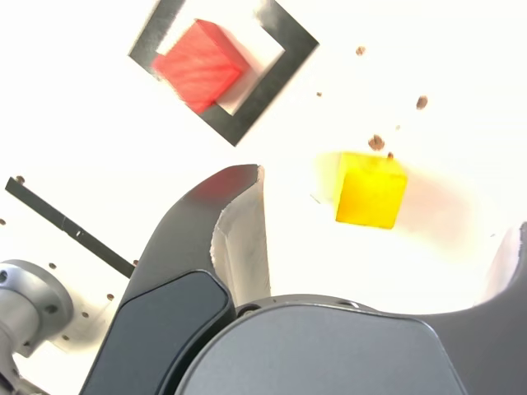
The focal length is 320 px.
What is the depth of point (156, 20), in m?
0.228
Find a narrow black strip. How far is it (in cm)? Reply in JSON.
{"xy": [17, 189], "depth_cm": 31.2}
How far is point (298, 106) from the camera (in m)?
0.236
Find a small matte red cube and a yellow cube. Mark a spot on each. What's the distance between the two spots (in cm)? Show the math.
Small matte red cube: at (203, 63), depth ~ 19.6 cm
Yellow cube: at (372, 181), depth ~ 21.0 cm
Difference across the image ~ 12.9 cm
Depth difference = 21.0 - 19.6 = 1.4 cm
Total distance = sqrt(difference across the image**2 + depth difference**2) = sqrt(12.9**2 + 1.4**2) = 13.0 cm
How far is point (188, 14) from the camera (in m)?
0.223
